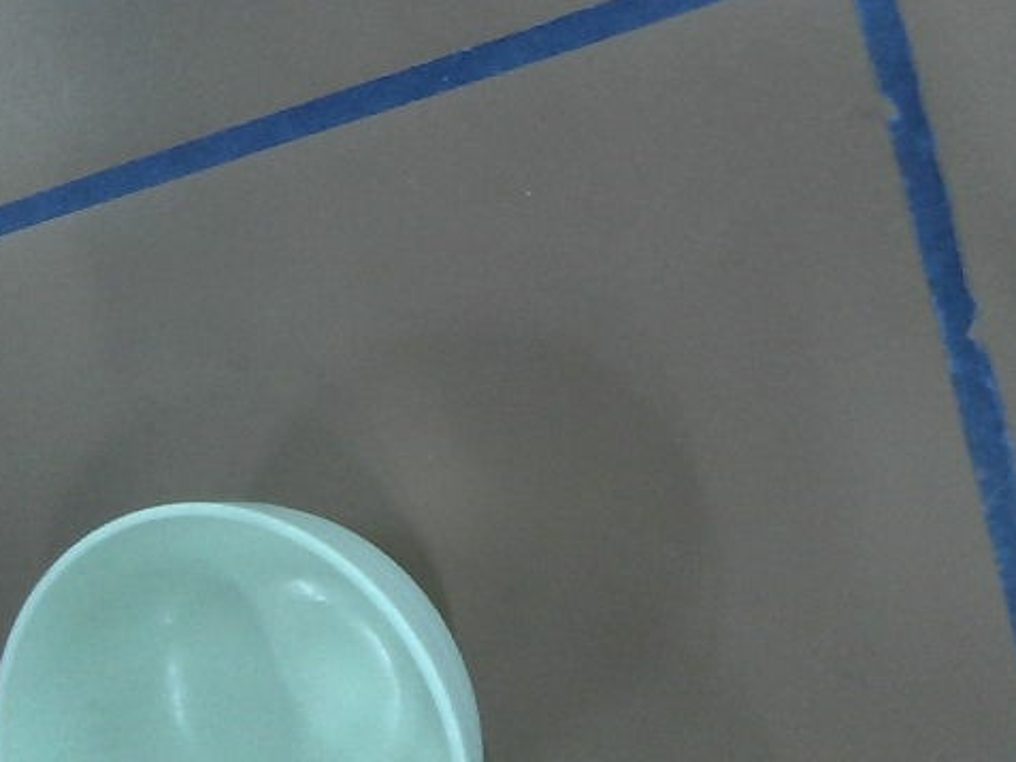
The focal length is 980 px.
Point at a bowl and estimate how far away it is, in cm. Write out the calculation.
Pixel: (209, 648)
Edge pixels: (5, 649), (456, 649)
Size in pixels = 456 - 5 = 451 px
Actual size ≈ 12.0 cm
Depth = focal length * actual size / size in pixels = 980 * 12.0 / 451 = 26.1 cm
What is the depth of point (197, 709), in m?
0.29
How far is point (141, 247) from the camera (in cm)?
31.2
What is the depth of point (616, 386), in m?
0.27
